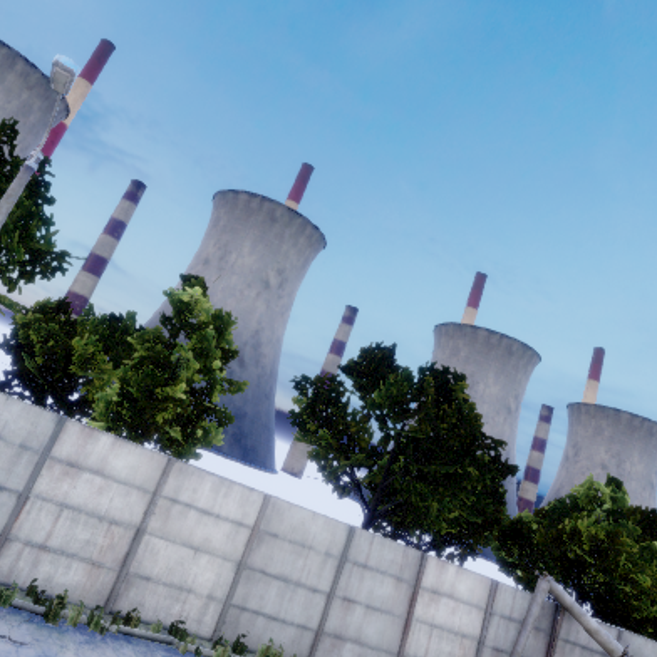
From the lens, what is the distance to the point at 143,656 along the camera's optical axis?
12.2m

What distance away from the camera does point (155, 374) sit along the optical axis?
14651 millimetres

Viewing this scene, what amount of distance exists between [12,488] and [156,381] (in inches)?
162

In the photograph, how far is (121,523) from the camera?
13554mm

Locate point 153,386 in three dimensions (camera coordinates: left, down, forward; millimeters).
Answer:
(4832, 1523, 14656)

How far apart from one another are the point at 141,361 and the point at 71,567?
532 centimetres

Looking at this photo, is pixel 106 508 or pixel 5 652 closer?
pixel 5 652

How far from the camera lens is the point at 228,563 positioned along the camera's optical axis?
1480 cm

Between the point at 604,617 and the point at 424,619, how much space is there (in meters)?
10.6

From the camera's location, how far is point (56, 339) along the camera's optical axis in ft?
57.1

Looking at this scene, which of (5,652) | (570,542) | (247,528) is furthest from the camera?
(570,542)

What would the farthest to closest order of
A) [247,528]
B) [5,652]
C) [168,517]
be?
1. [247,528]
2. [168,517]
3. [5,652]

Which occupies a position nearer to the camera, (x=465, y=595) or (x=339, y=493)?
(x=465, y=595)

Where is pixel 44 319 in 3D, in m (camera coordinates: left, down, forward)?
(9.44, -0.34, 17.23)

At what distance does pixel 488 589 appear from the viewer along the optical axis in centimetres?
1894

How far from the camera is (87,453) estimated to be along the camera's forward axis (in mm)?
13208

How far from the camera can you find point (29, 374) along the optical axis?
17989 millimetres

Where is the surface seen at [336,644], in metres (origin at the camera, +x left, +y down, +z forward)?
(-0.12, 8.70, 16.23)

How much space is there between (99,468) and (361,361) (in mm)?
12058

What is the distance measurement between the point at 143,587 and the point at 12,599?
3064 millimetres

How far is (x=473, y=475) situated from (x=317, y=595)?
292 inches

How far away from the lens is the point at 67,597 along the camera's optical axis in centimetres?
1265

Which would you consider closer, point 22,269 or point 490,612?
point 22,269
